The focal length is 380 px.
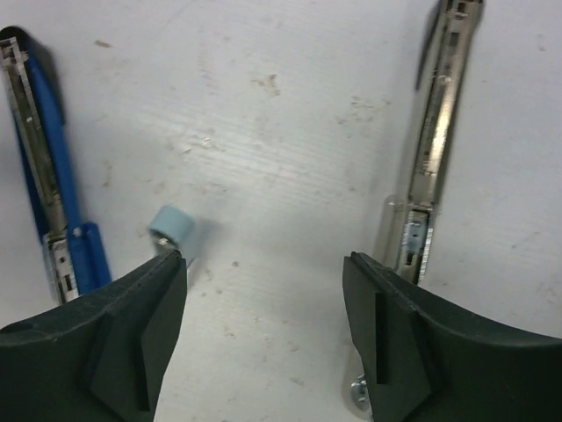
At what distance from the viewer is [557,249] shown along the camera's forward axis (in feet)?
0.86

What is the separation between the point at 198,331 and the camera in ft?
0.89

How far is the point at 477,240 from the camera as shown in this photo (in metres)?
0.26

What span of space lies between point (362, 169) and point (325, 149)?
1.14 inches

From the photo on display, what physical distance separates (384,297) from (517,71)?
0.789 ft

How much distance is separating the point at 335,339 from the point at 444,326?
0.20 meters

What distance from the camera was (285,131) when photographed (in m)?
0.27

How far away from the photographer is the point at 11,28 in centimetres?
24.6

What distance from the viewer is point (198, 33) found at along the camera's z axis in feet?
0.88

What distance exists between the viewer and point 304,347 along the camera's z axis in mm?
267

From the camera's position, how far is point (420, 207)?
9.50 inches

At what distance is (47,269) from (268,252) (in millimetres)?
147

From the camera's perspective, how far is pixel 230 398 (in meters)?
0.27

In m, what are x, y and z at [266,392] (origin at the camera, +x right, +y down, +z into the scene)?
(-0.010, 0.128, 0.269)

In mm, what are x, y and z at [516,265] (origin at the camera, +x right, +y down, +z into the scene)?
(161, 37, 262)

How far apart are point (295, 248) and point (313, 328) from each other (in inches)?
2.26

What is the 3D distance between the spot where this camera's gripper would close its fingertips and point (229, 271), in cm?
12.6

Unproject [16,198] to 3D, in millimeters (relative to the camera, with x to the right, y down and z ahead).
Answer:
(-195, -9, 273)

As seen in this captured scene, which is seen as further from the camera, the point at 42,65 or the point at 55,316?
the point at 42,65

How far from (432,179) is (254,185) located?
118 mm

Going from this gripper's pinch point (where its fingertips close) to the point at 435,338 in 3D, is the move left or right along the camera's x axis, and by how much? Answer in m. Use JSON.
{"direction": "right", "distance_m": 0.036}

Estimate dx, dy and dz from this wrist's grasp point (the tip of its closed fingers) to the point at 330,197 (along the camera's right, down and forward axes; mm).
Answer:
(41, -27, 117)

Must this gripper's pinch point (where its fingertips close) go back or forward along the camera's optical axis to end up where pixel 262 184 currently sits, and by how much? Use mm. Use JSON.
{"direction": "forward", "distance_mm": 118}

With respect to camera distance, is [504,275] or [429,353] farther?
[504,275]

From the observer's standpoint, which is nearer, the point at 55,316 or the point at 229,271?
the point at 55,316
